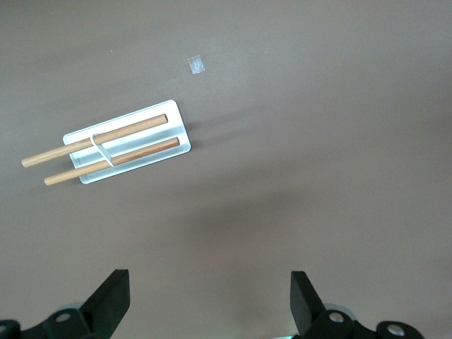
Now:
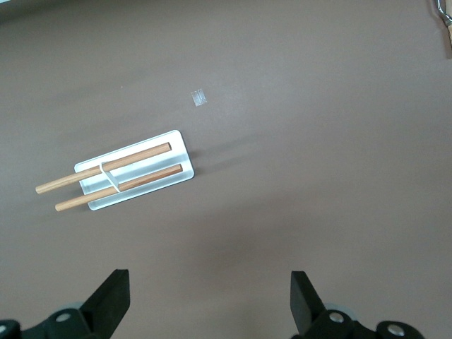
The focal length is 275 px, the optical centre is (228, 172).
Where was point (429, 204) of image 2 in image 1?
[428, 181]
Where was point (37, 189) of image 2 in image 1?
[24, 162]
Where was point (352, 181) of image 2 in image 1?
[354, 156]
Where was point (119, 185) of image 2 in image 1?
[111, 159]
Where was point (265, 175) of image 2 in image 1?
[265, 149]
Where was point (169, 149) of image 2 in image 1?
[166, 121]
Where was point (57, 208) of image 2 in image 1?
[46, 182]
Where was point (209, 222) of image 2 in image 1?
[206, 197]
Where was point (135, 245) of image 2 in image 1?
[131, 220]
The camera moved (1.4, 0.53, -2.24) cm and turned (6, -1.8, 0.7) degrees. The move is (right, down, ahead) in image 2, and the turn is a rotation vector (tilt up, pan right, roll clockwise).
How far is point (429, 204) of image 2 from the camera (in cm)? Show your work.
Same point in image 1: (428, 181)
Lens distortion: small
Without the rotation = (428, 181) rotated by (-6, 1.8, -0.7) degrees = (444, 208)
Disparity in x = 444 - 429 = 15 px
Pixels from centre = 444 - 228 = 216 px
Depth = (focal length * move right - pixels from centre * move ahead) / disparity = (275 * 1.4 - 216 * (-2.24)) / 15 = (385 - (-483.84)) / 15 = 868.84 / 15 = 57.9 cm
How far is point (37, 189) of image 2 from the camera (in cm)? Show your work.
Same point in image 1: (24, 162)
Lens distortion: small
Without the rotation = (24, 162) rotated by (-6, 1.8, -0.7) degrees = (37, 193)
Disparity in y = 193 - 189 = 4 px, too small to triangulate
Depth ~ 45.8 cm
